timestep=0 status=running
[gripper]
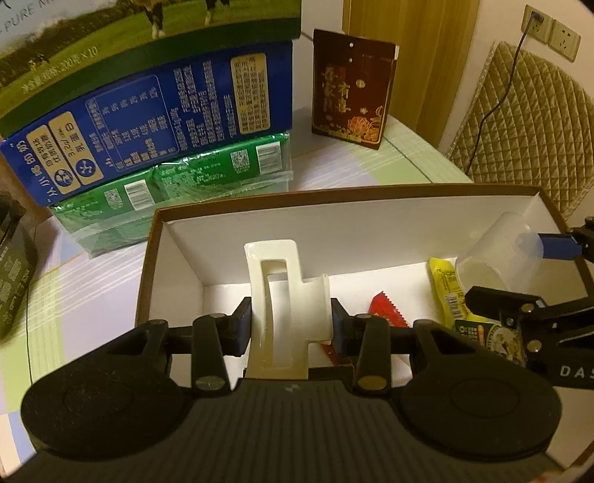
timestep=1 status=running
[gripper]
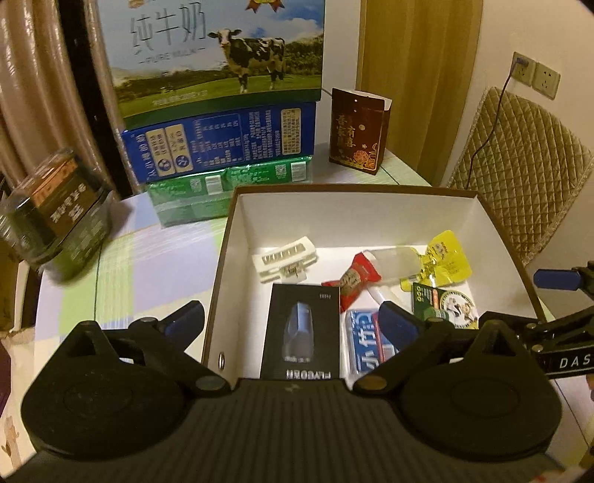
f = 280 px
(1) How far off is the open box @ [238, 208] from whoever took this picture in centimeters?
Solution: 34.2 cm
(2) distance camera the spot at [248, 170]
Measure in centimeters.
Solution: 41.8 cm
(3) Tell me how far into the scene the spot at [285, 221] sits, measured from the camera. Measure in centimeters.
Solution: 37.5 cm
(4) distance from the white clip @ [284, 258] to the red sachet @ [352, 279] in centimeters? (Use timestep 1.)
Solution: 9.9 cm
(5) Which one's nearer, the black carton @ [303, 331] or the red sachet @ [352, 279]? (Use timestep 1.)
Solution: the black carton
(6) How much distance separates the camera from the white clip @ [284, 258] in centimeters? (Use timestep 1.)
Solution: 38.6 cm
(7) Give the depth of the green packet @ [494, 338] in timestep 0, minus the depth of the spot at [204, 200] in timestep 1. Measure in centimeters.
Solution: -22.1 cm
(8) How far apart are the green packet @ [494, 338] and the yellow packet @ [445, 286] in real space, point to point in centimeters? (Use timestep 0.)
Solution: 8.4 cm
